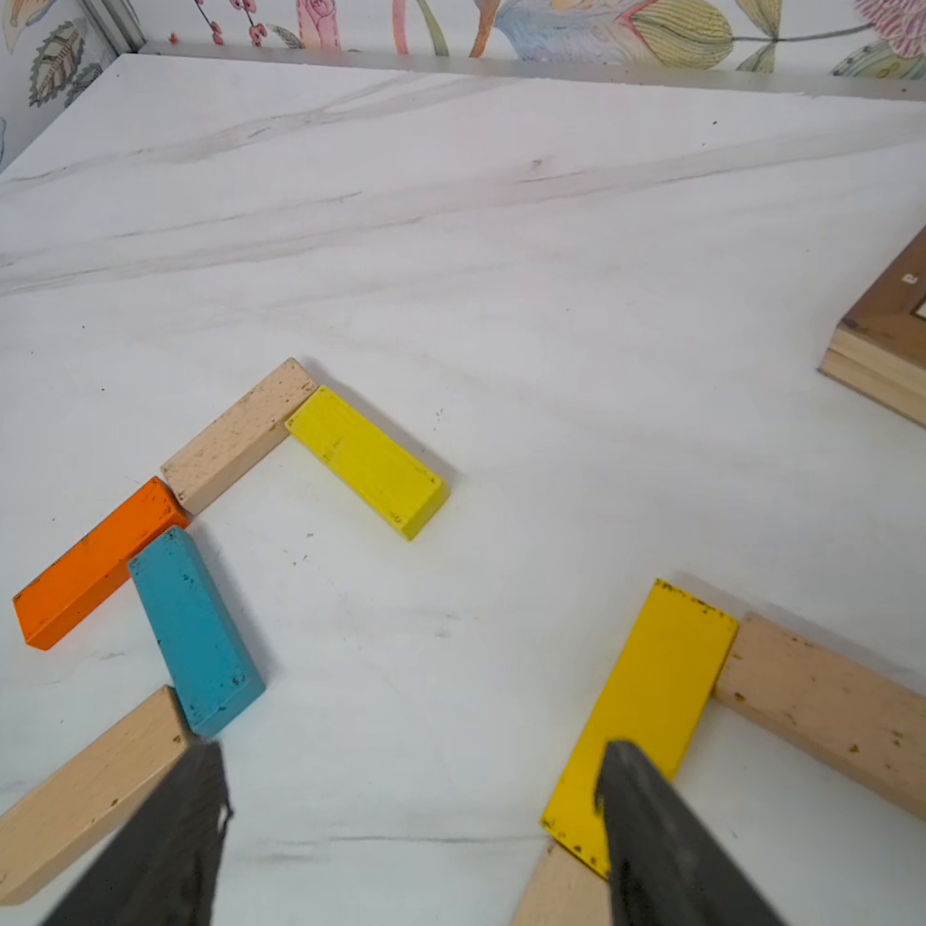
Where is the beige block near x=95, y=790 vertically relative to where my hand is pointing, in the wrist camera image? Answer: down: 5.8 inches
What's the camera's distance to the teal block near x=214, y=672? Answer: 10.4 inches
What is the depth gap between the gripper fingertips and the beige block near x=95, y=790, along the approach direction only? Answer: 4.0 inches
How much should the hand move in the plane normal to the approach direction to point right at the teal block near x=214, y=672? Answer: left: 3.2 inches, down: 4.6 inches
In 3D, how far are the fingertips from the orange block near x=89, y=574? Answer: 10.5 inches
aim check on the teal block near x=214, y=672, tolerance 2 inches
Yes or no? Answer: no
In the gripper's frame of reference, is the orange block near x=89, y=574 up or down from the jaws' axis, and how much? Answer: down: 4.4 inches
